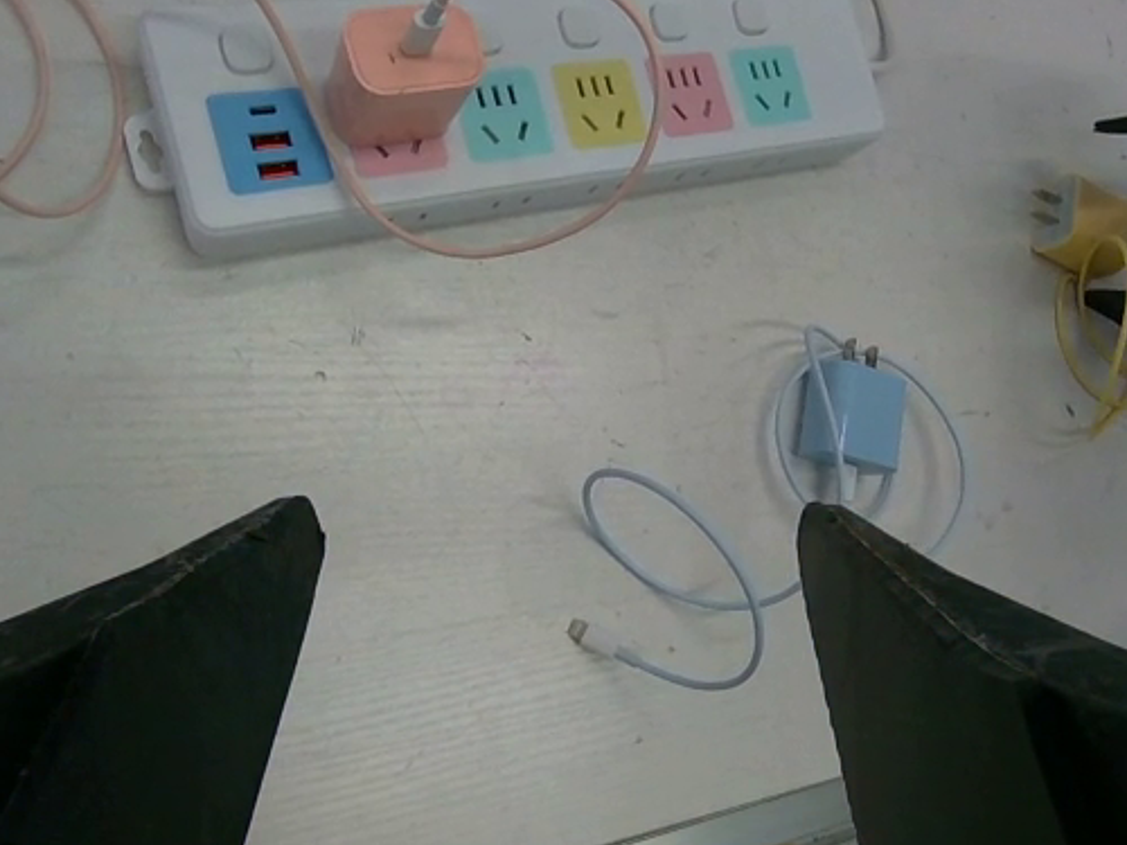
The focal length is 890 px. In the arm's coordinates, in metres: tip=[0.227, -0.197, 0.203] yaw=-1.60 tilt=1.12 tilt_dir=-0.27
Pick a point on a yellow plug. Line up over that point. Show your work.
Yellow plug: pixel (1078, 212)
Spot straight below the gripper: (343, 551)
Offset right in the picture ~ 0.355 m
Offset up in the picture ~ 0.179 m
Picture right, in the arm's axes = (cos(yaw), sin(yaw)) = (cos(-1.60), sin(-1.60)) = (-0.029, -1.000)
Picture up, in the arm's axes = (-sin(yaw), cos(yaw)) = (1.000, -0.029)
Move = offset right * picture right + offset up * picture up = 0.355 * (-0.029, -1.000) + 0.179 * (1.000, -0.029) = (0.169, -0.360) m
Target = tip + move = (0.227, -0.197) + (0.169, -0.360) = (0.396, -0.557) m
Length of the move = sqrt(0.169**2 + (-0.360)**2) = 0.398 m
Lined up before moving (within 0.02 m)? 0.398 >= 0.02, so no
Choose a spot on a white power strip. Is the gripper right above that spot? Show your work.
White power strip: pixel (771, 86)
Spot straight below the gripper: (343, 551)
Offset right in the picture ~ 0.161 m
Offset up in the picture ~ 0.200 m
Picture right, in the arm's axes = (cos(yaw), sin(yaw)) = (cos(-1.60), sin(-1.60)) = (-0.029, -1.000)
Picture up, in the arm's axes = (-sin(yaw), cos(yaw)) = (1.000, -0.029)
Move = offset right * picture right + offset up * picture up = 0.161 * (-0.029, -1.000) + 0.200 * (1.000, -0.029) = (0.195, -0.167) m
Target = tip + move = (0.227, -0.197) + (0.195, -0.167) = (0.422, -0.364) m
Length of the move = sqrt(0.195**2 + (-0.167)**2) = 0.257 m
Lined up (within 0.02 m)? 0.257 >= 0.02, so no
